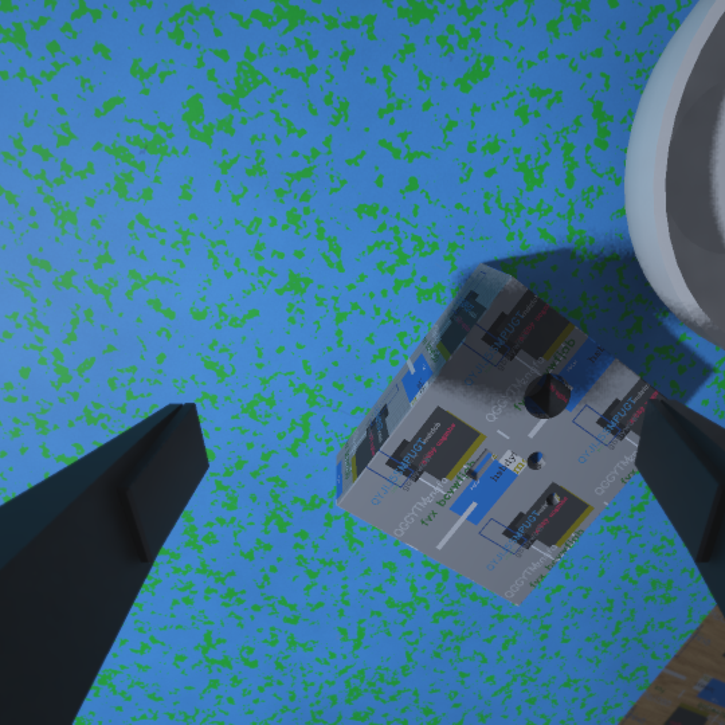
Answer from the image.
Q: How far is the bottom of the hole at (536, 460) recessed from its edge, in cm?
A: Roughly 0.9 cm.
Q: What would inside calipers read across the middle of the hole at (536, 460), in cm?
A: Roughly 0.7 cm.
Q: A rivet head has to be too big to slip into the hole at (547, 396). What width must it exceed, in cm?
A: Roughly 1.6 cm.
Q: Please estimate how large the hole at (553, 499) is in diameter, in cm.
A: Roughly 0.5 cm.
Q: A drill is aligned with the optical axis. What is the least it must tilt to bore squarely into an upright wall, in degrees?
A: Roughly 73°.
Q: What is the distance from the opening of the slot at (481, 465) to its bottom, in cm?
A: Roughly 0.3 cm.
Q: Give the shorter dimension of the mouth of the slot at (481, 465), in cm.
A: Roughly 0.5 cm.
